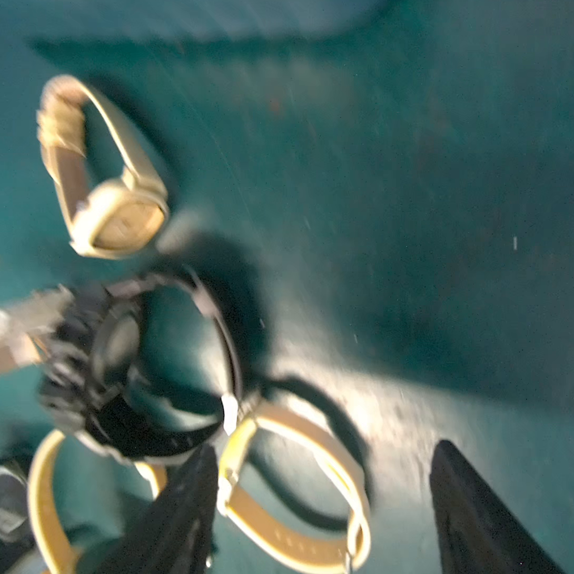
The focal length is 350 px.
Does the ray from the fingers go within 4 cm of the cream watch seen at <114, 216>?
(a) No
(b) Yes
(a)

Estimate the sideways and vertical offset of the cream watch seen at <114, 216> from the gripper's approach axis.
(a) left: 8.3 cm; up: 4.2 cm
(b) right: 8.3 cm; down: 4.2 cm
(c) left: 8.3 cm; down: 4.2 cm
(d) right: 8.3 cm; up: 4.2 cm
(a)

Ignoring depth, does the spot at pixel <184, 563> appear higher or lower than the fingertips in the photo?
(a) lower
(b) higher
(a)

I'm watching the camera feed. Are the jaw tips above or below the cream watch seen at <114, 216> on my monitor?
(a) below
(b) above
(a)

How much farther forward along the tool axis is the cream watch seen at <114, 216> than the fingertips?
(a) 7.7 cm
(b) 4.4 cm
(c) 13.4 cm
(a)

